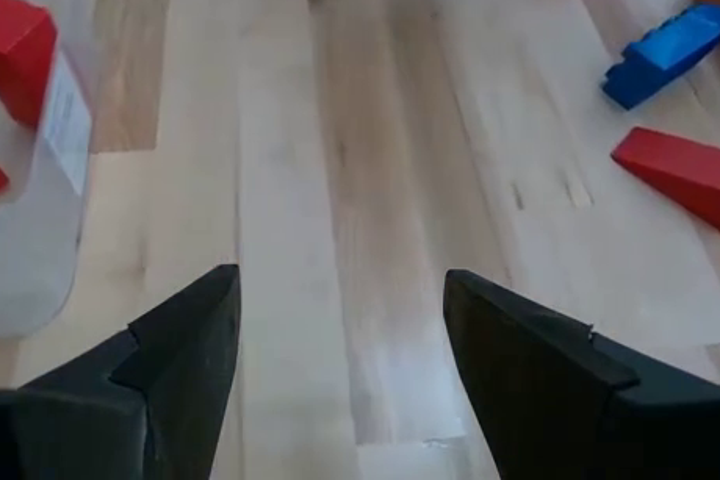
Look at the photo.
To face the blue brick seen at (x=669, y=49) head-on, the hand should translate 177 millimetres right and 39 millimetres up.
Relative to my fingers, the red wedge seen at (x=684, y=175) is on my right.
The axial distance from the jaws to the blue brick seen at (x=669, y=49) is 173 millimetres.
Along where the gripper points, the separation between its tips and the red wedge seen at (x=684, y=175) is 137 millimetres.
